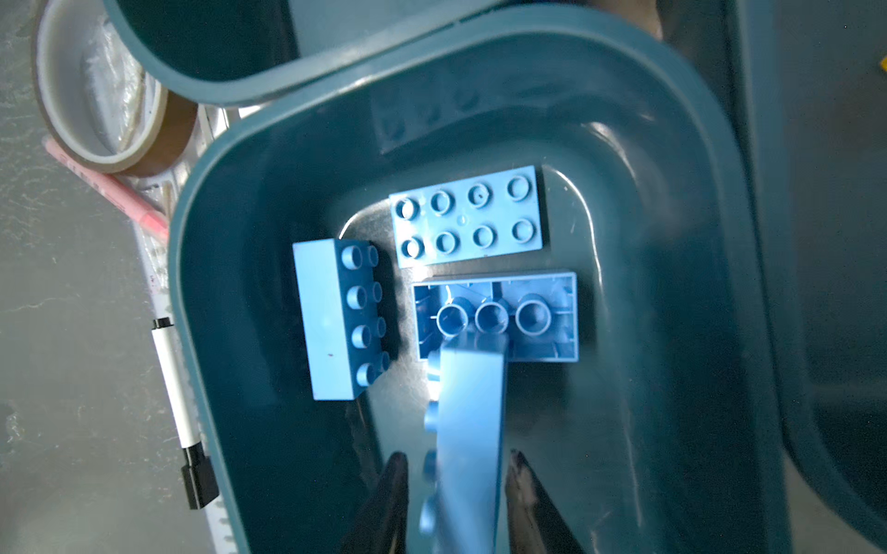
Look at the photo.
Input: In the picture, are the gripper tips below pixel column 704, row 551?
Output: No.
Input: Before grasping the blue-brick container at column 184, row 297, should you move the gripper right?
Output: no
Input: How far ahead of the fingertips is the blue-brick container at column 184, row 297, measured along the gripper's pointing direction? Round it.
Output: 3 centimetres forward.
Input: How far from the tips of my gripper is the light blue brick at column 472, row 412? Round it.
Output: It's 2 centimetres.
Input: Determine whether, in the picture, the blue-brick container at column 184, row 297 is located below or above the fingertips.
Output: The blue-brick container at column 184, row 297 appears above the fingertips in the picture.
